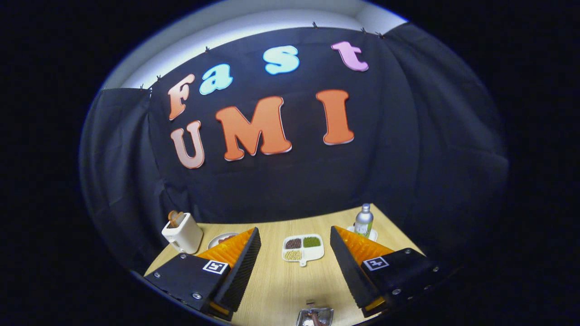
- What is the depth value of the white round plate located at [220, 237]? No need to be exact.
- about 0.57 meters
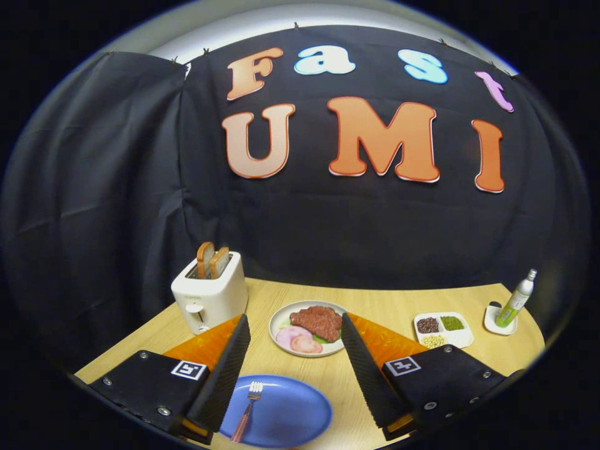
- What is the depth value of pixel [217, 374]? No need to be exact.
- about 0.06 meters
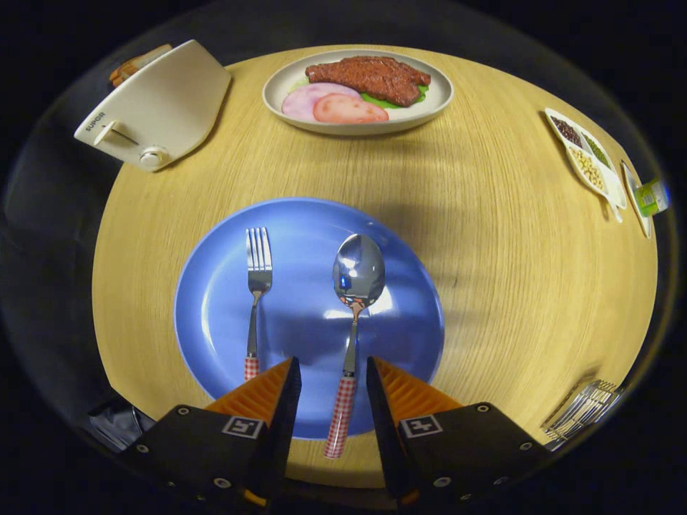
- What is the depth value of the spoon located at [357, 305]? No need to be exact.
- about 0.16 meters
